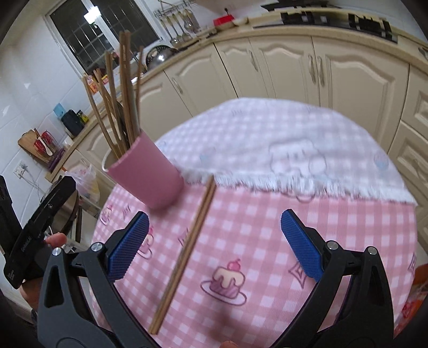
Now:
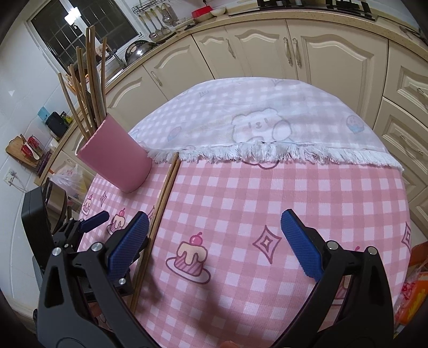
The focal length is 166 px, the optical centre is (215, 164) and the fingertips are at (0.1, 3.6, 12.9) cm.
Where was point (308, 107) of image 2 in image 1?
[341, 141]
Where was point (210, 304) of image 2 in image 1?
[243, 323]
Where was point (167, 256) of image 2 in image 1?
[202, 279]
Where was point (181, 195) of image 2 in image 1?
[218, 221]
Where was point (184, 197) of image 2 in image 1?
[221, 222]
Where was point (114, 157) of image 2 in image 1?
[147, 176]
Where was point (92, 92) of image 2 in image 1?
[127, 107]
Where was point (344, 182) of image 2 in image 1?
[368, 216]
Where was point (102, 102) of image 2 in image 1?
[136, 118]
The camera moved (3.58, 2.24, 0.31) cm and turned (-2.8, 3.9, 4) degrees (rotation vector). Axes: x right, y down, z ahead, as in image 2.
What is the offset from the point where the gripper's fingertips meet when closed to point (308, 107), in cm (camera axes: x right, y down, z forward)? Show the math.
Same point in image 1: (341, 141)
Lens distortion: too large to triangulate
Depth by eye ≈ 18.7 cm
Right of the camera ≈ 12.5 cm
Down from the camera ≈ -7.7 cm
From the fingertips = (right, down, depth) - fingertips = (12.5, -7.7, 18.7) - (0.1, 3.6, 12.9) = (12.4, -11.3, 5.8) cm
Between the fingers? no
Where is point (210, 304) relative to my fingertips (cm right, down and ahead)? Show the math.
Same point in image 1: (243, 323)
Lens distortion: too large to triangulate
Depth by eye ≈ 11.1 cm
Right of the camera ≈ -0.5 cm
Down from the camera ≈ 12.8 cm
From the fingertips = (right, down, depth) - fingertips = (-0.5, 12.8, 11.1) - (0.1, 3.6, 12.9) = (-0.6, 9.2, -1.8) cm
Between the fingers? no
